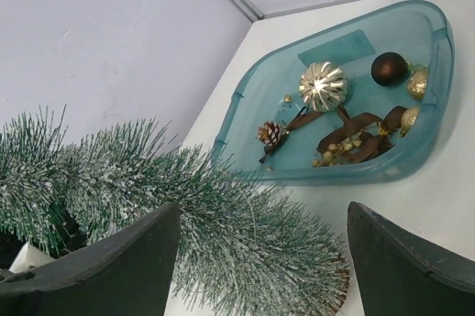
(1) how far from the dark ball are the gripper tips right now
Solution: Approx. 15.9 inches.
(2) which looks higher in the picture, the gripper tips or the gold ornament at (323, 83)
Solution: The gold ornament at (323, 83).
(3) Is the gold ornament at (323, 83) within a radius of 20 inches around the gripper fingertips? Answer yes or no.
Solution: Yes.
